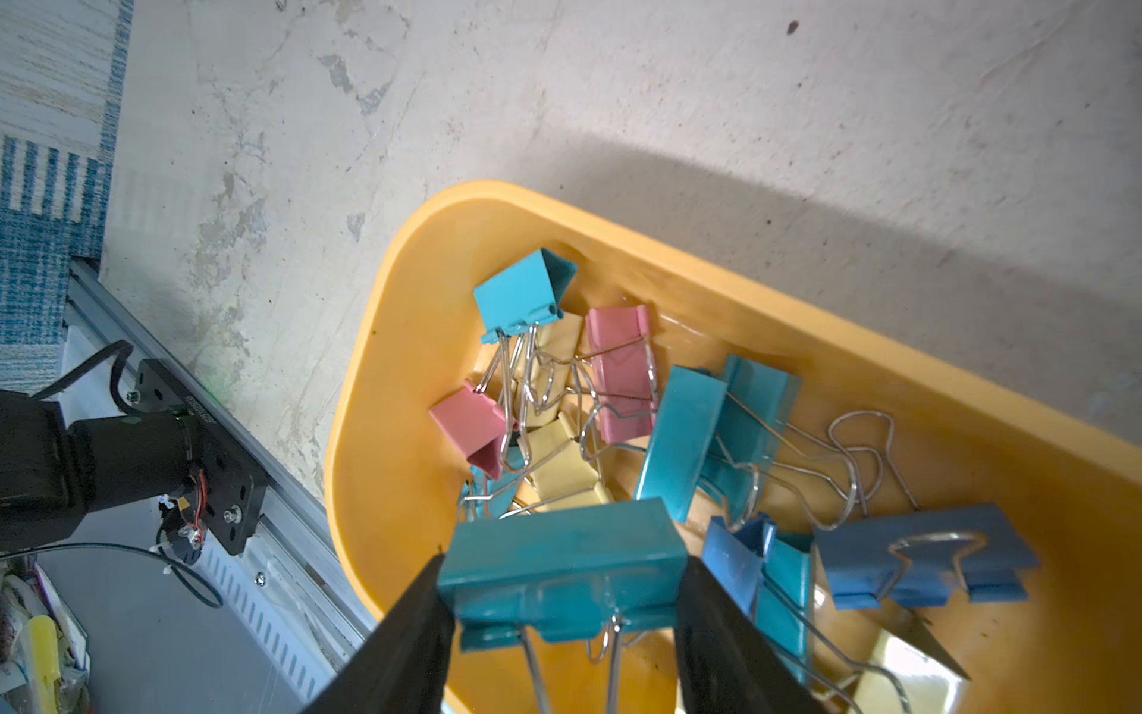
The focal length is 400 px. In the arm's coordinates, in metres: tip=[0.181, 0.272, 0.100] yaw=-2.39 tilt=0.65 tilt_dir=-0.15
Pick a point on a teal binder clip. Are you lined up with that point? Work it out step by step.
Teal binder clip: pixel (562, 551)
Going straight down, the gripper lands at: (566, 582)
Offset right in the picture ≈ 0.005 m
Offset up in the picture ≈ 0.012 m
Picture right, in the arm's axes = (cos(yaw), sin(yaw)) = (cos(-2.39), sin(-2.39)) = (-0.731, -0.683)
Picture up, in the arm's axes = (-sin(yaw), cos(yaw)) = (0.683, -0.731)
Move = offset right × picture right + offset up × picture up = 0.005 × (-0.731, -0.683) + 0.012 × (0.683, -0.731) = (0.005, -0.012) m
Goal = tip + move = (0.181, 0.272) + (0.005, -0.012) = (0.186, 0.260) m
Length of the move = √(0.005² + (-0.012)²) = 0.013 m
Lined up (within 0.02 m)? 0.013 < 0.02, so yes
